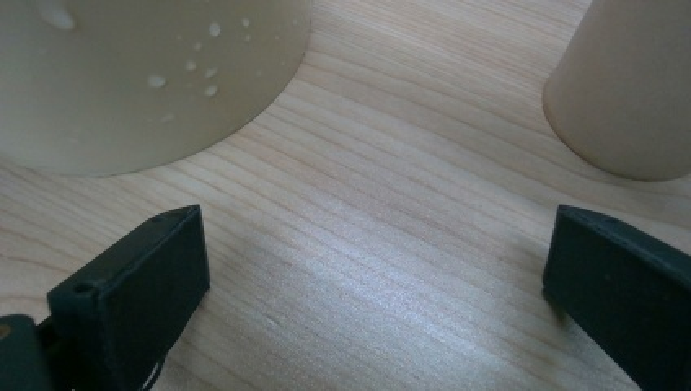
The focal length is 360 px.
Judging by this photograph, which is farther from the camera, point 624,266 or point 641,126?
point 641,126

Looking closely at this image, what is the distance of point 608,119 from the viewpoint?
0.327ft

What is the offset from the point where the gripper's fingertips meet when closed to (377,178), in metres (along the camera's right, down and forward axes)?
(0.002, -0.012, 0.001)

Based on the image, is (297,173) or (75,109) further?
(297,173)

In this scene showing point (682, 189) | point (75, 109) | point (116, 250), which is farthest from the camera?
point (682, 189)

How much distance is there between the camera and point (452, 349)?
9.1 cm

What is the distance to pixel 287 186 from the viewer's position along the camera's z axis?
0.112 metres

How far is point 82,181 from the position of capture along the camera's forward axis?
0.114 metres

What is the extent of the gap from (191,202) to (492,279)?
0.092 m

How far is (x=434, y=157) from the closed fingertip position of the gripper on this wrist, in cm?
2.8

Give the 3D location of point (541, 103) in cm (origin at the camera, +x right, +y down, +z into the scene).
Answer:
(7.1, -3.3, 12.6)

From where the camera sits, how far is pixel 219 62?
0.096m

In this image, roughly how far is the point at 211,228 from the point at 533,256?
0.312 ft

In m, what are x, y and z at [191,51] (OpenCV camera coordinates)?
(-0.038, -0.036, 0.087)

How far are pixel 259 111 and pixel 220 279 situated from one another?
5.8 centimetres

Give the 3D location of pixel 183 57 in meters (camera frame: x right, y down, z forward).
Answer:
(-0.040, -0.034, 0.087)

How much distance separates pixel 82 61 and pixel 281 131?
5.8 cm

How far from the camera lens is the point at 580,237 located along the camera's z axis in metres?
0.073

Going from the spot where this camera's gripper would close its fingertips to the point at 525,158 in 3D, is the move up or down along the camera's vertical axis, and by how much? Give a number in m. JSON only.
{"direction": "up", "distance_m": 0.019}

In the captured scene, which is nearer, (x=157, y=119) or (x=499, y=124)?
(x=157, y=119)

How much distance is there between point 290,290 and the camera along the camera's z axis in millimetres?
98

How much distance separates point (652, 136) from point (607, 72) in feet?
0.070

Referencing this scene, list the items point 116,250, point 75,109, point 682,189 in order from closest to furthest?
point 116,250 → point 75,109 → point 682,189

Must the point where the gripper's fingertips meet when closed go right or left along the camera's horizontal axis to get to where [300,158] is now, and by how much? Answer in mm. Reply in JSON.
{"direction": "left", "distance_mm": 23}

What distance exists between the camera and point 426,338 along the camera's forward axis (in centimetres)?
9.2

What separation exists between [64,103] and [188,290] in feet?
0.173

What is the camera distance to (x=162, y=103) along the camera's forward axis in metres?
0.094
